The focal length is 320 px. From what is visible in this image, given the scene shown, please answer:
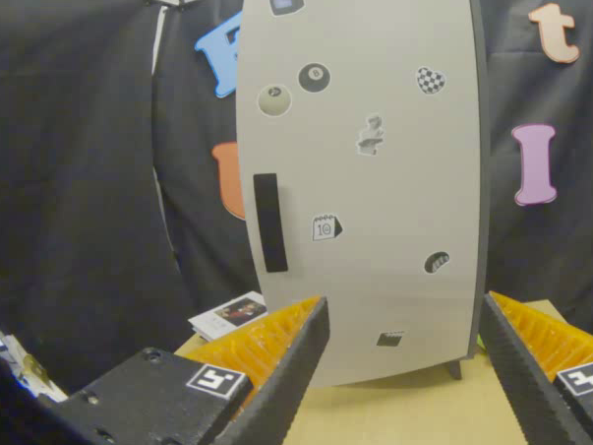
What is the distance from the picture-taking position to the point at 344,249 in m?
0.473

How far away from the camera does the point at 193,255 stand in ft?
4.042

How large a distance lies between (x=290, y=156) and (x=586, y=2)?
129.1 centimetres

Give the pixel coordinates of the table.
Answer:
(396, 437)

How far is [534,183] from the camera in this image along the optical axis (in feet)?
2.677

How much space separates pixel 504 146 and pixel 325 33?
0.784 meters

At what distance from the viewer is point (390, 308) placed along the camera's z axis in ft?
1.680

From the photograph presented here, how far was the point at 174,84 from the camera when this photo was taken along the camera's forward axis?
1.076 m

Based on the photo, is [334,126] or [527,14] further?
[527,14]

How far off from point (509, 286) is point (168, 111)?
58.90 inches

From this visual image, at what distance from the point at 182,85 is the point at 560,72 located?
140.4 cm

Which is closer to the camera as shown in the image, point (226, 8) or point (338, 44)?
point (338, 44)

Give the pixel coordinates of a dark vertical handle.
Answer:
[269,222]

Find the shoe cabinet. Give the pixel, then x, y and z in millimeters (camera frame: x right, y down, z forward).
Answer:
(367, 182), at (101, -65, 443)

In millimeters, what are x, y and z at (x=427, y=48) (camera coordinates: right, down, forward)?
(180, -296, 374)

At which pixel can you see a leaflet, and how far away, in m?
(231,312), 0.903 m

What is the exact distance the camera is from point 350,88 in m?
0.398

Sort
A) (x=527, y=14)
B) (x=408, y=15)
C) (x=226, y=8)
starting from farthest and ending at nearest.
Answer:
(x=226, y=8) → (x=527, y=14) → (x=408, y=15)

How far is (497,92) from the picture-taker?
0.782 meters

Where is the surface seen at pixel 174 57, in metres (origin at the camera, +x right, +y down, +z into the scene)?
(-0.562, -0.707, 1.059)

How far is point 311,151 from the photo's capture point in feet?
1.397
